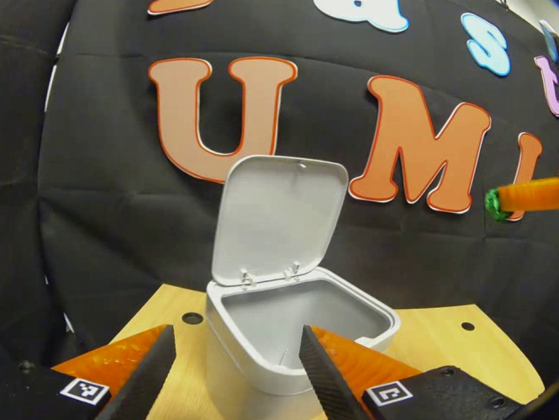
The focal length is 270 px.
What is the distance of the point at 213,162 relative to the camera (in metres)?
0.56

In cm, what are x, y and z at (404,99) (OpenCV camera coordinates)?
(29.2, -27.3, 51.4)

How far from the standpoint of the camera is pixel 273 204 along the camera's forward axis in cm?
35.6

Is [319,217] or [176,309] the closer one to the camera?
[319,217]

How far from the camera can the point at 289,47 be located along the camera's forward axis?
1.588 feet

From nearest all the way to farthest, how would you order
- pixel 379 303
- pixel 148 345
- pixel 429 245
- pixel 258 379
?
pixel 148 345 → pixel 258 379 → pixel 379 303 → pixel 429 245

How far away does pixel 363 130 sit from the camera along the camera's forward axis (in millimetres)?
544

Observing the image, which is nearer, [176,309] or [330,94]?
[330,94]

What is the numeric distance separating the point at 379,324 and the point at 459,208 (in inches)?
18.30

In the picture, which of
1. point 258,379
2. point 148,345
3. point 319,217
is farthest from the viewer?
point 319,217

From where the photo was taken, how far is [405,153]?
556mm

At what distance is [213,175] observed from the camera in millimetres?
575

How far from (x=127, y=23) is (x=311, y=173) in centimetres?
62.2

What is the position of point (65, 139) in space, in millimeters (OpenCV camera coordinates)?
(-507, -195, 475)

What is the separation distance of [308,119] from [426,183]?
0.33m

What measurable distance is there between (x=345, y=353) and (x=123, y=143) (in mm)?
631

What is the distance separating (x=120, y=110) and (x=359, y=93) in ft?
1.78

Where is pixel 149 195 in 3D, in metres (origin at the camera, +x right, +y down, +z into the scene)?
(-0.312, -0.038, 0.592)

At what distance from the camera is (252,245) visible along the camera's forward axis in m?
0.36

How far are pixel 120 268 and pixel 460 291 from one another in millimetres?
1056

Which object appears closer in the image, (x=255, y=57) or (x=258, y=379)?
(x=258, y=379)

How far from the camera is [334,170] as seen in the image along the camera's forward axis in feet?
1.28

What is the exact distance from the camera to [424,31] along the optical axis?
0.46 m
